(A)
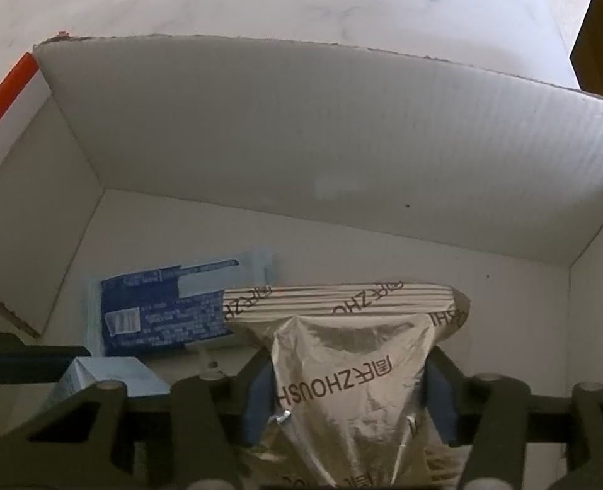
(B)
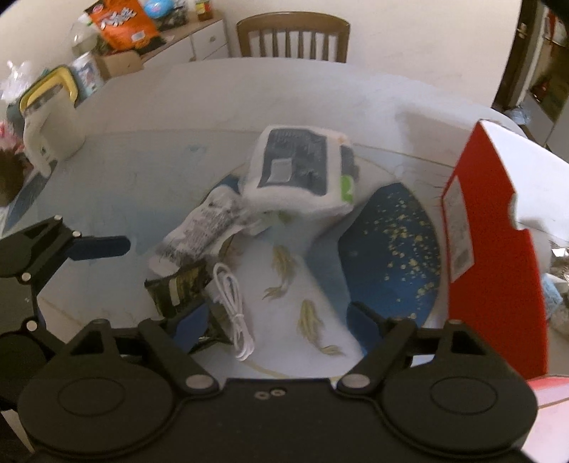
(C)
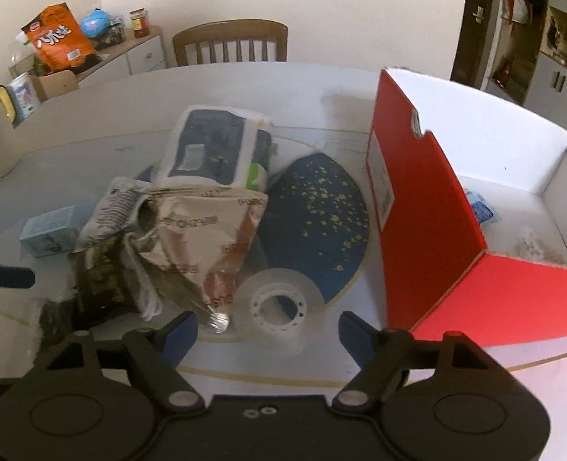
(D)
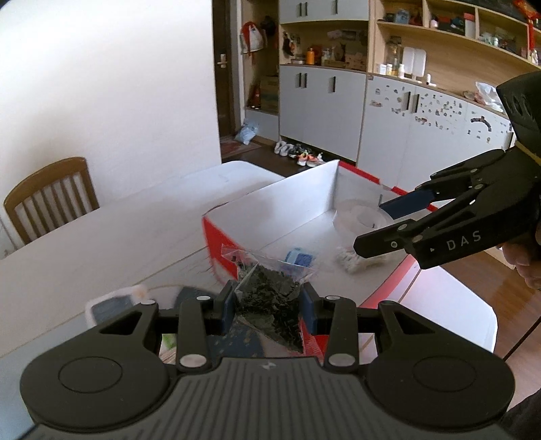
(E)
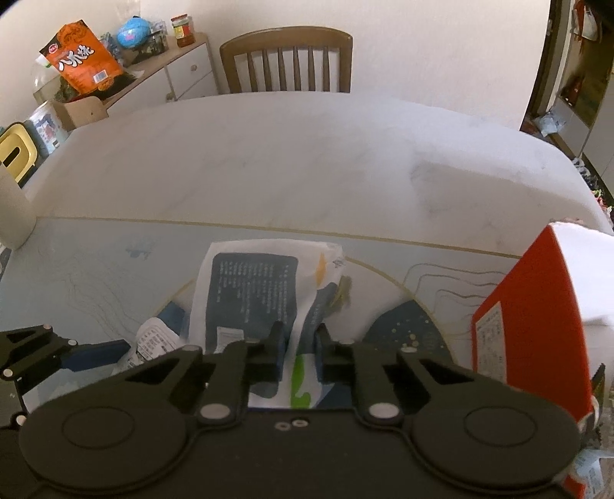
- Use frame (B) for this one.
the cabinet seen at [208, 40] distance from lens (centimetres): 61.5
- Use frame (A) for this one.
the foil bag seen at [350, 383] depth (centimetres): 11.7
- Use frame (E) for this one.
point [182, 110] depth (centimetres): 39.1
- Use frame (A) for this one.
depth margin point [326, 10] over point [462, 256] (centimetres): 11.2
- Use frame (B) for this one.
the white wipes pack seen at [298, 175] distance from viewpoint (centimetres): 20.7
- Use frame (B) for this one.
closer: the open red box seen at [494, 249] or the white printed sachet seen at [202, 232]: open red box
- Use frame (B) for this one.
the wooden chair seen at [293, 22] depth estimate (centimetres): 71.8
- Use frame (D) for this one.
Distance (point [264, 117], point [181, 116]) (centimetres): 178.4
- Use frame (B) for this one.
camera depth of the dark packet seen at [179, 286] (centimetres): 17.7
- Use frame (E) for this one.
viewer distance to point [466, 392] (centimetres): 5.7
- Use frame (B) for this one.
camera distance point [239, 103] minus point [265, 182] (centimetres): 14.4
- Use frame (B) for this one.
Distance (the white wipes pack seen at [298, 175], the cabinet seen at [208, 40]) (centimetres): 73.4
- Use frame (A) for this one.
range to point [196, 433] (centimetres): 7.3
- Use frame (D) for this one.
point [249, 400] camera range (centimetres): 4.6
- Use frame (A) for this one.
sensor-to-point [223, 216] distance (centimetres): 23.9
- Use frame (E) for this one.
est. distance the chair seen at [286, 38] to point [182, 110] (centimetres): 53.3
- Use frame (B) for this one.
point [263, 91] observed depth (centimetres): 36.3
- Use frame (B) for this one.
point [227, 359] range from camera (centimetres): 16.9
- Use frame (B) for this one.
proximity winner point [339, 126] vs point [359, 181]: point [359, 181]
